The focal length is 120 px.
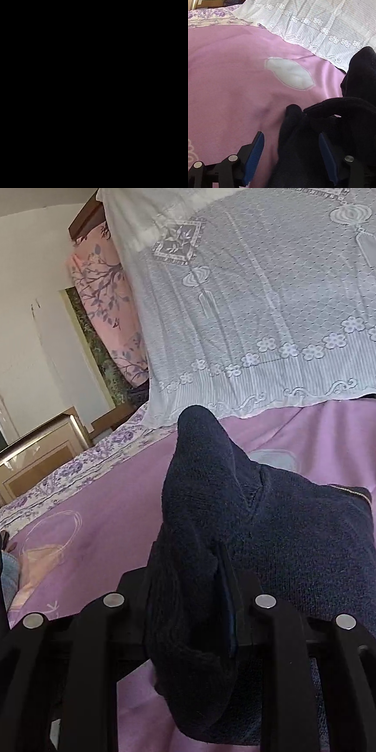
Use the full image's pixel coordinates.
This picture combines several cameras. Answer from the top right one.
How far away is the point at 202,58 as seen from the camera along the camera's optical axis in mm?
225

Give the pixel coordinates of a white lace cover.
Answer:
(333, 11)

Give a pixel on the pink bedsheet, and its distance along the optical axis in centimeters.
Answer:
[211,92], 19.1 centimeters

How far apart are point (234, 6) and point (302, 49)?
19.19 inches

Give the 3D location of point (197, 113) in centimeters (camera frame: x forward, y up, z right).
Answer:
(15.5, -2.6, -12.8)

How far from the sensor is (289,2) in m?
0.514

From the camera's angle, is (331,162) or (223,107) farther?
(223,107)

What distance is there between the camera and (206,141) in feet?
0.441

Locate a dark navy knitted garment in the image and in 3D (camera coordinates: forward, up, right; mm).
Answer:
[299, 175], at (138, -108, 21)

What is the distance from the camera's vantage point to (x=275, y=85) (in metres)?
0.273

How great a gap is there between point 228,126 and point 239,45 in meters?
0.255

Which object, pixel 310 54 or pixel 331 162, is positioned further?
pixel 310 54

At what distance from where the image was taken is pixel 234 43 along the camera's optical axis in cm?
32.1

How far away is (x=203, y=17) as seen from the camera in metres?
0.401

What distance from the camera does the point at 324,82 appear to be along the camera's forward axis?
1.306 ft

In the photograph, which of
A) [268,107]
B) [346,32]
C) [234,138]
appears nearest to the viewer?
[234,138]

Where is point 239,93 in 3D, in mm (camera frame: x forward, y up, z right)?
(215, 2, -77)

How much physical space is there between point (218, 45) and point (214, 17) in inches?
13.26

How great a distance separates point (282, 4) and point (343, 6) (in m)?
0.306

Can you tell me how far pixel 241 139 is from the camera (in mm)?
159
